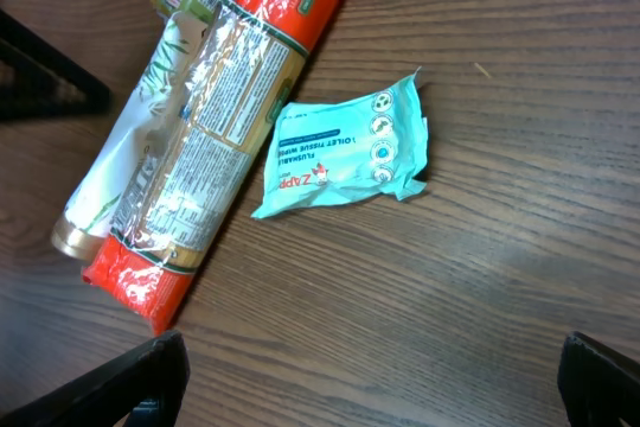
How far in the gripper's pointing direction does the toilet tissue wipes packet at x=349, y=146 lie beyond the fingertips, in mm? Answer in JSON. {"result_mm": 151}
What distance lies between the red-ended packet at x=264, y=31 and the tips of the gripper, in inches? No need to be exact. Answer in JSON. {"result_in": 9}
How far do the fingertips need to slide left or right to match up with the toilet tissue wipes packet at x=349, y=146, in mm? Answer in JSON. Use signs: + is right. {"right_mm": -14}
